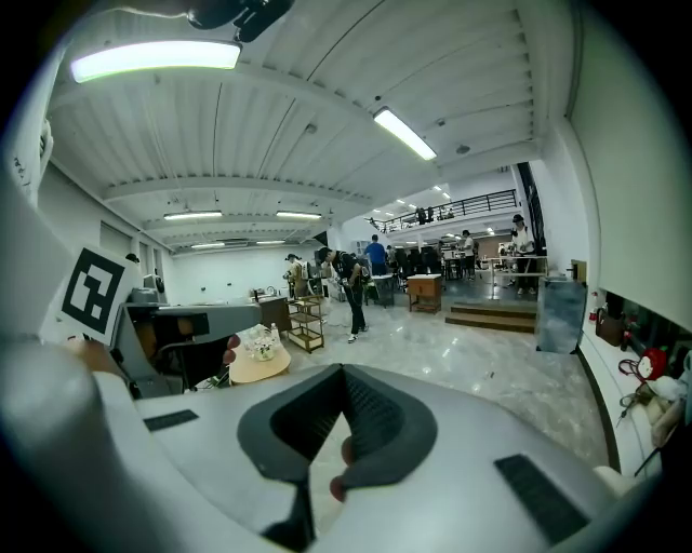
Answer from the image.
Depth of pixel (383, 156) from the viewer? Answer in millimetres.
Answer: approx. 2176 millimetres
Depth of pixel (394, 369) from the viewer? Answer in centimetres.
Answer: approx. 153.9 centimetres
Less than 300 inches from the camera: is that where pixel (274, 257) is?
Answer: yes
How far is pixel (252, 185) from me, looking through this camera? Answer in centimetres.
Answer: approx. 225.4 centimetres
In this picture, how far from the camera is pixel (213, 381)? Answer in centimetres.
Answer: approx. 122.7 centimetres
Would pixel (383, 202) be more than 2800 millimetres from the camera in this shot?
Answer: yes
